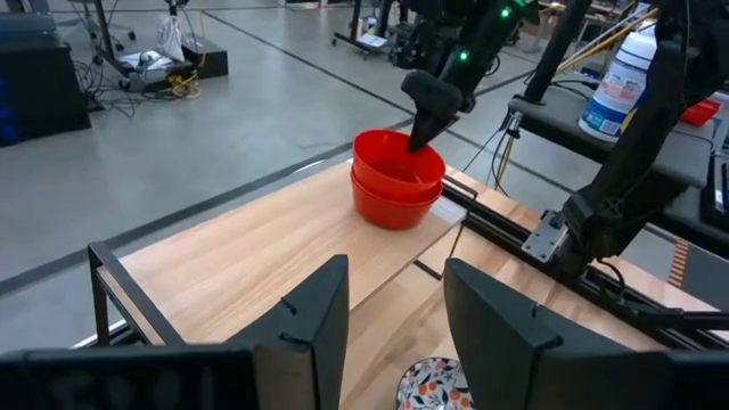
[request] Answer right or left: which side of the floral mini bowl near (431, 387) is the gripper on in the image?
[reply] Left.
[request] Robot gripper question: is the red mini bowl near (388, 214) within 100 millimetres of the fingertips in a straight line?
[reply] Nope.
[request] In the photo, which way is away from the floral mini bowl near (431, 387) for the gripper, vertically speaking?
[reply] Up.
